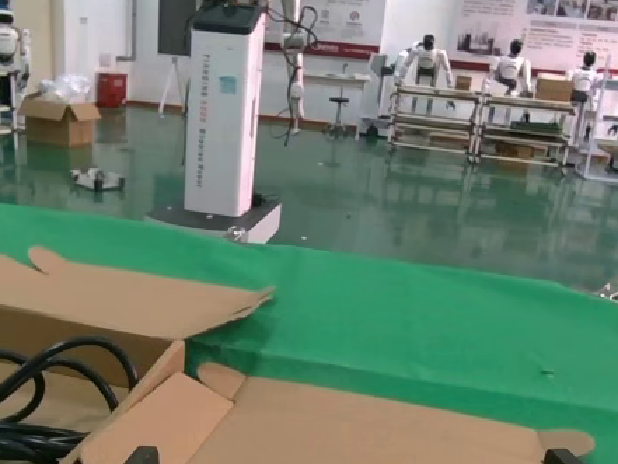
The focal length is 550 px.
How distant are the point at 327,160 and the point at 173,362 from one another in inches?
199.67

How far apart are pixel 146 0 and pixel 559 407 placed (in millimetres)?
7259

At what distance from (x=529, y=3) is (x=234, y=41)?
475.2cm

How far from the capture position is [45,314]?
0.45 m

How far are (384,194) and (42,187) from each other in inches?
100.25

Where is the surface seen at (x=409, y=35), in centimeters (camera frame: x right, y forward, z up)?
(115.9, 629.8, 225.4)

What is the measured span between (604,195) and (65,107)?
5080mm

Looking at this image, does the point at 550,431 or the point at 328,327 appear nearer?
the point at 550,431

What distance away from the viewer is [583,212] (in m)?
4.40

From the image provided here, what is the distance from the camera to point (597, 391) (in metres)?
0.49

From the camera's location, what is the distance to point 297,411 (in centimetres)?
42.6

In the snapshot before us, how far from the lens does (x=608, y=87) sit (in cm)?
558.5

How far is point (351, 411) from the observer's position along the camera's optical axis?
0.43 meters

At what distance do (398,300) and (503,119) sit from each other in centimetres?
573.3

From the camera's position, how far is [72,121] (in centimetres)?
516.6

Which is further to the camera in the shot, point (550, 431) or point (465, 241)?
point (465, 241)

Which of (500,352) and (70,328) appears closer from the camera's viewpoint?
(70,328)

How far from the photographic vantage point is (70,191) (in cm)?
380.5

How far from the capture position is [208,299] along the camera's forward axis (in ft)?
1.96

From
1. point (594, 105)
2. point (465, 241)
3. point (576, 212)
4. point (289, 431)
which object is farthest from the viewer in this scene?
point (594, 105)

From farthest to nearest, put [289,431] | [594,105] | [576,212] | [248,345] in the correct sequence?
[594,105] → [576,212] → [248,345] → [289,431]

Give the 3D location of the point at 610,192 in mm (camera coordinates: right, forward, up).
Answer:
(2870, 5192, 373)

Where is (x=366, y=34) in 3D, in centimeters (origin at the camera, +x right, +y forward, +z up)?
(65.8, 628.6, 226.4)
